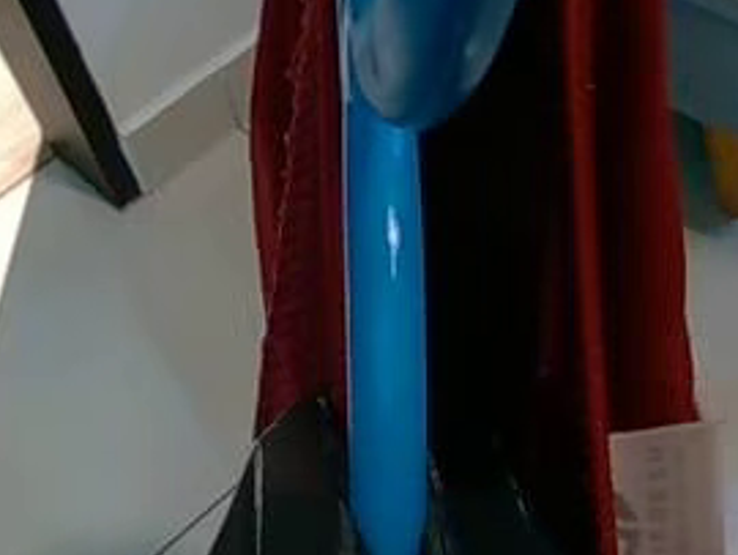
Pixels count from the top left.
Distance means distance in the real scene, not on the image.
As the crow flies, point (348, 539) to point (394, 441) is 0.008m.
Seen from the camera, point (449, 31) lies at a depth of 0.065m.
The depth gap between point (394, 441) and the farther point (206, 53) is 1.081m.
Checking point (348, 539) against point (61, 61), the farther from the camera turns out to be point (61, 61).
